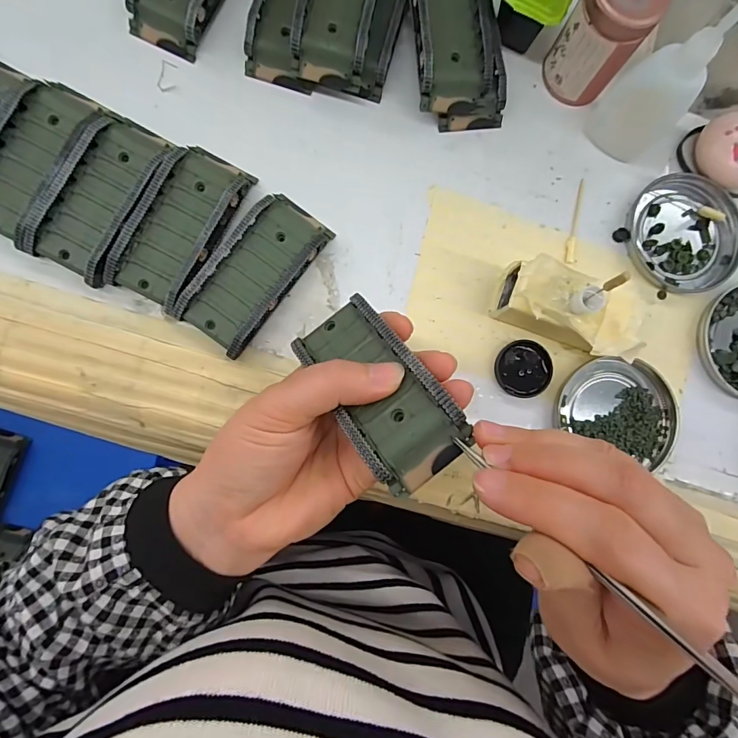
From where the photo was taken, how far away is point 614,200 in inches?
11.16

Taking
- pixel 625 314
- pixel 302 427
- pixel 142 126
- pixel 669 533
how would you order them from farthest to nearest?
pixel 142 126 → pixel 625 314 → pixel 302 427 → pixel 669 533

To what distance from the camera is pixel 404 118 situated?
0.28 meters

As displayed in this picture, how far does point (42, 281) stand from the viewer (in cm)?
26.5

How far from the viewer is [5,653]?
0.23 m

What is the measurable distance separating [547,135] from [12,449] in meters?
0.59

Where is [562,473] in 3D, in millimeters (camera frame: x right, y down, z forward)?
(66, 35, 143)

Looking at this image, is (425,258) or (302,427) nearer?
(302,427)

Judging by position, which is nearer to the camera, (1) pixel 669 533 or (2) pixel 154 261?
(1) pixel 669 533

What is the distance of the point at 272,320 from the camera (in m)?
0.27

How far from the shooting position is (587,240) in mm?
282

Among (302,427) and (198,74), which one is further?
(198,74)

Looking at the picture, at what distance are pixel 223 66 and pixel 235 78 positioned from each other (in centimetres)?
1.1

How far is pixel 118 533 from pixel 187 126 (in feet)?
0.78

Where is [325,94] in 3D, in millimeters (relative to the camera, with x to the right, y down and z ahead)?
(-28, -178, 281)

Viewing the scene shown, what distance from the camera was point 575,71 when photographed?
26.4 cm

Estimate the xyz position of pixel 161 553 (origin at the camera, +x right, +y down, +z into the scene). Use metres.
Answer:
(-0.101, 0.090, 0.217)

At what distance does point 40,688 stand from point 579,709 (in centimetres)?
25.8

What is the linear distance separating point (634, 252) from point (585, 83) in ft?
0.37

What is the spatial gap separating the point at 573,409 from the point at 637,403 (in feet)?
0.14

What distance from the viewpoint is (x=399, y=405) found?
0.18 metres

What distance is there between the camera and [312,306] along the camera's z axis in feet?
0.89

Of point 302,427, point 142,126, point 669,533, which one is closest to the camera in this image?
point 669,533
